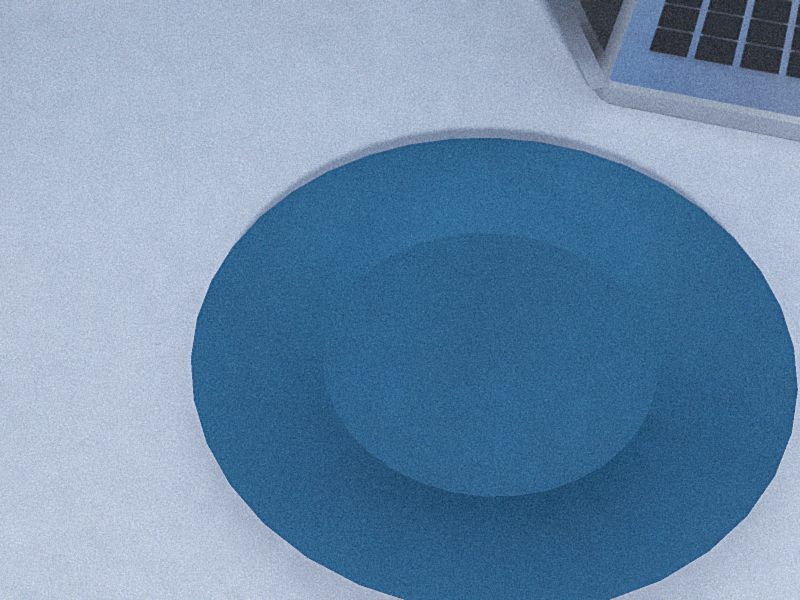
[request] For the plate at (494, 373) and the point at (781, 595), which is farther from the camera?
[reply] The plate at (494, 373).
[request] is the point at (767, 8) further away than 20 cm from cam
Answer yes or no.
[reply] Yes.
[request] Tell me whether the point at (13, 141) is closer to the camera than the point at (316, 314). Answer yes or no.
[reply] No.
[request] Distance of the point at (798, 152) from the lens?
[reply] Around 43.3 cm.
[request] Distance of the point at (686, 518) from the lens?
[reply] Around 31.1 cm.
